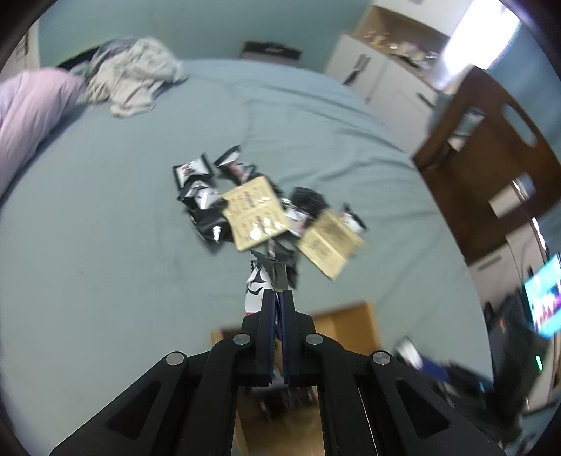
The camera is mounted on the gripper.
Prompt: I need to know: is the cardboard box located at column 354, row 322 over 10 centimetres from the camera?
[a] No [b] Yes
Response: [b]

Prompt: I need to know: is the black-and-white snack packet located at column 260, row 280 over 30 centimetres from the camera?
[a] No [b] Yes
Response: [a]

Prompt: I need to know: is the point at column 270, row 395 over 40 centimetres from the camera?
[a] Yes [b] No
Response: [b]

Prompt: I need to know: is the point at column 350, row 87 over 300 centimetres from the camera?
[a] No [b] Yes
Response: [a]

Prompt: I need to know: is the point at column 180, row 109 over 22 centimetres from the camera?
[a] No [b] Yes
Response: [b]

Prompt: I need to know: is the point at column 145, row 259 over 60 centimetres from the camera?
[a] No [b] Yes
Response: [a]

